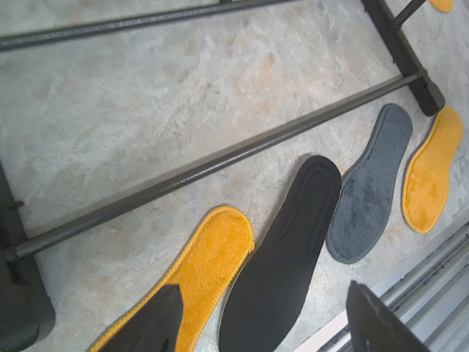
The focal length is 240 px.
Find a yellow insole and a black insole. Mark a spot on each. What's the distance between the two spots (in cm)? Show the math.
Yellow insole: pixel (427, 175), depth ≈ 38.0 cm
Black insole: pixel (266, 297), depth ≈ 25.4 cm
Gap in the image plane ≈ 27.7 cm
Depth gap = 38.0 − 25.4 = 12.6 cm
Total distance = √(gap in the image plane² + depth gap²) = √(27.7² + 12.6²) = 30.4 cm
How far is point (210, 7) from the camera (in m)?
0.32
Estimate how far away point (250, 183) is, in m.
0.29
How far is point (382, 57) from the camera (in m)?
0.42
